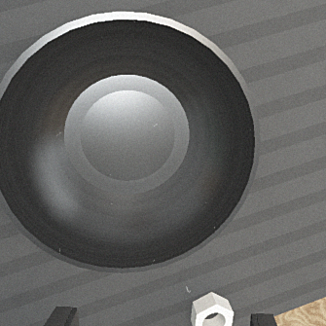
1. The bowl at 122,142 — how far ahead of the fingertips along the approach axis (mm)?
83 mm.
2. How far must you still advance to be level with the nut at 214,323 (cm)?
9.5 cm.
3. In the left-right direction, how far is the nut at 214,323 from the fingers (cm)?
Right: 2.6 cm.
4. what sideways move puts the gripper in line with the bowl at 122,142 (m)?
Left: 0.030 m.
